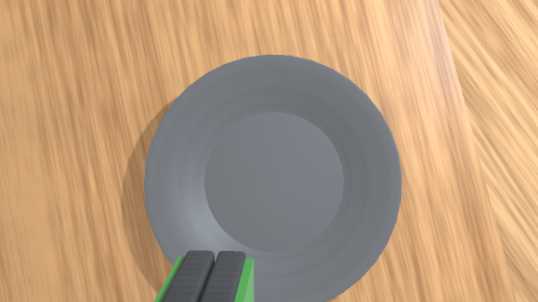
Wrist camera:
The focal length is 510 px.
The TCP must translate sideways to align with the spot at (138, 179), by 10.1 cm left.
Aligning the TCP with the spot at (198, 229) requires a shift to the left.
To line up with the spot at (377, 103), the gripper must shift right.
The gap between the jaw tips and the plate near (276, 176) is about 24.6 cm.
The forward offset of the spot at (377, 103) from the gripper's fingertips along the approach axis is 26.1 cm.
